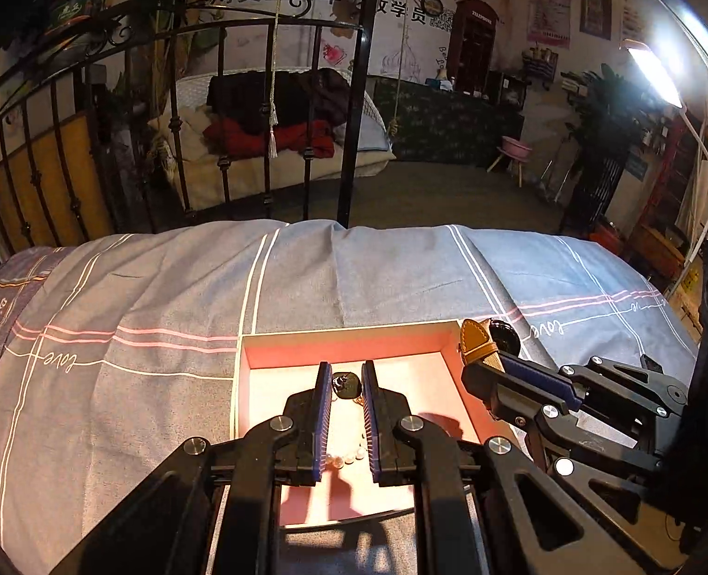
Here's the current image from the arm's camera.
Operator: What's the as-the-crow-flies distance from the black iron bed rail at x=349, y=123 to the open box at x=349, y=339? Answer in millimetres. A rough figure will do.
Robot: 655 mm.
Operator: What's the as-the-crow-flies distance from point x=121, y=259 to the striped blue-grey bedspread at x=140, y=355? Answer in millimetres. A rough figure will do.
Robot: 185 mm.
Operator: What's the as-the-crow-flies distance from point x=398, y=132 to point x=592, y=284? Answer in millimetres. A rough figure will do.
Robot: 2078 mm.
